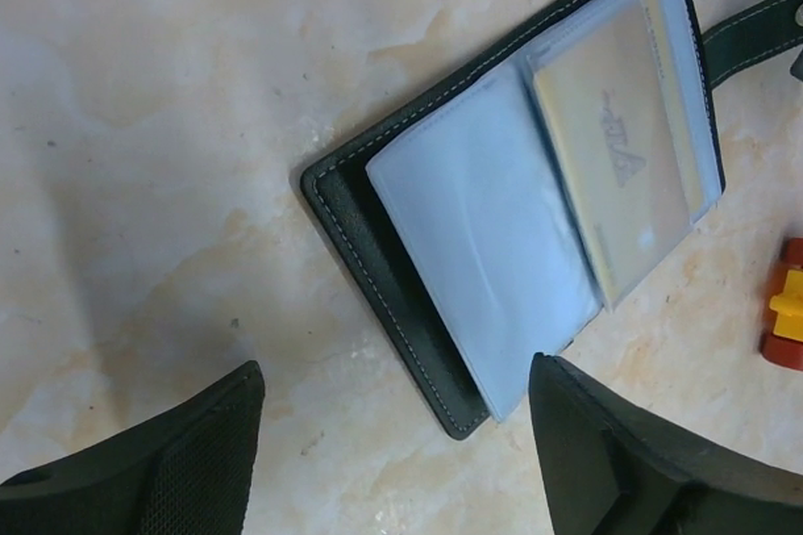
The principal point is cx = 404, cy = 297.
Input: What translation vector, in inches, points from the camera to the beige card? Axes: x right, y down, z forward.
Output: (2.5, -2.7, 7.1)
